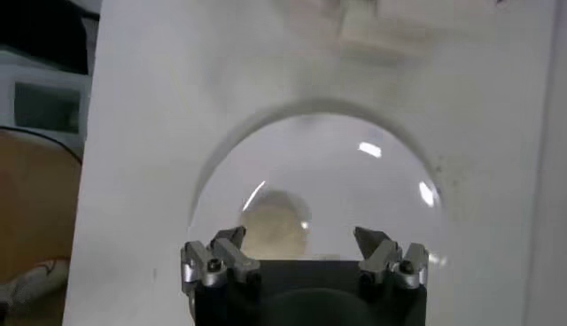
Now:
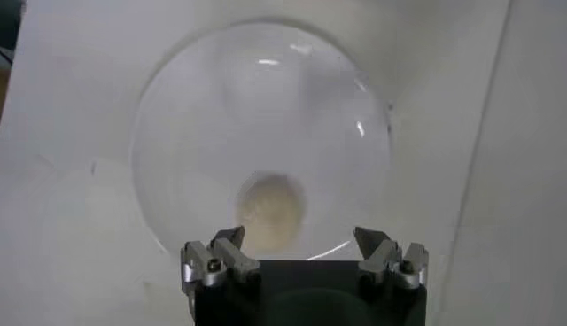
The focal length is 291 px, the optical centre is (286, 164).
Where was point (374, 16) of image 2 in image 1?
[412, 80]
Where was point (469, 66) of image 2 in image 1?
[520, 112]
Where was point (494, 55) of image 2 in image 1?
[548, 95]
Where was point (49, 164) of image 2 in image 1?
[116, 273]
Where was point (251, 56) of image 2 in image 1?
[294, 144]
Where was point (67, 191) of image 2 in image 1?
[135, 297]
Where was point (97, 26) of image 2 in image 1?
[147, 137]
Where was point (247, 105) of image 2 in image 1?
[296, 192]
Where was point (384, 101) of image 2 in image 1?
[433, 164]
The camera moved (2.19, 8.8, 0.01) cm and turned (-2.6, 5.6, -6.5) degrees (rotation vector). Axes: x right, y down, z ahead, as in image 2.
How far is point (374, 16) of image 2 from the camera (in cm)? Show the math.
Match in image 1: (412, 80)
Lens distortion: small
Corrected for the turn = (412, 80) rotated by (2.6, -5.6, 6.5) degrees = (390, 82)
Shift in y = 82 - 16 = 66 px
Pixels from centre = 82 - 164 = -82 px
Depth = (focal length × move down - pixels from centre × move ahead) / shift = (291 × 8.8 - (-82) × 0.01) / 66 = (2560.8 - (-0.82)) / 66 = 2561.62 / 66 = 38.8 cm
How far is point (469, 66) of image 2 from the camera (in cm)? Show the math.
Match in image 1: (520, 112)
Lens distortion: small
Corrected for the turn = (520, 112) rotated by (2.6, -5.6, 6.5) degrees = (483, 126)
Shift in y = 126 - 66 = 60 px
Pixels from centre = 126 - 164 = -38 px
Depth = (focal length × move down - pixels from centre × move ahead) / shift = (291 × 8.8 - (-38) × 0.01) / 60 = (2560.8 - (-0.38)) / 60 = 2561.18 / 60 = 42.7 cm
